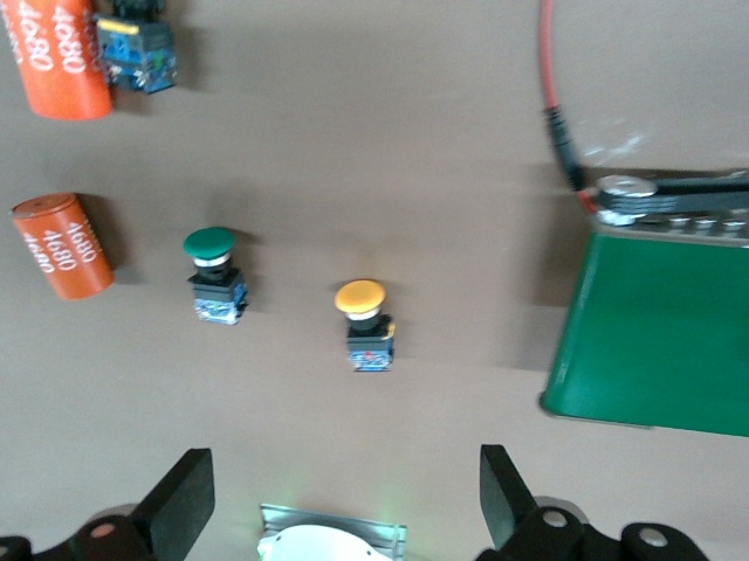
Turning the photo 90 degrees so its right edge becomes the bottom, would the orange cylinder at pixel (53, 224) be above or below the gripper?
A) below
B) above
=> B) above
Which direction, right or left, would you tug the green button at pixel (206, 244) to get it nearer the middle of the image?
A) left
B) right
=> B) right
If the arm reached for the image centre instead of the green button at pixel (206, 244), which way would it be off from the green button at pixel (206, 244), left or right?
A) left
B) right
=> B) right
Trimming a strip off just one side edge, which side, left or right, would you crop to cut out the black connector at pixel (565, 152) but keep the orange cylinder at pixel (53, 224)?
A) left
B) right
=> B) right
